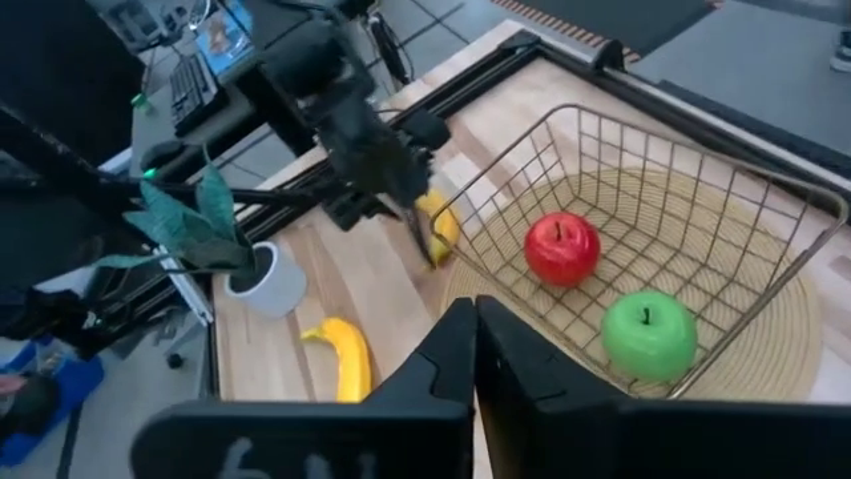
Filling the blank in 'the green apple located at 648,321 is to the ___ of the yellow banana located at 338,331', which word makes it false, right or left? left
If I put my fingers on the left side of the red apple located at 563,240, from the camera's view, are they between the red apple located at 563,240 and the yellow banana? yes
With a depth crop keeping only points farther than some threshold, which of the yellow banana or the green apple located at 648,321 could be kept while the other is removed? the yellow banana
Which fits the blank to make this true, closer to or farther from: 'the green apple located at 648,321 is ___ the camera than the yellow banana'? closer to
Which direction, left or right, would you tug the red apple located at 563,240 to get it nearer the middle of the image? left
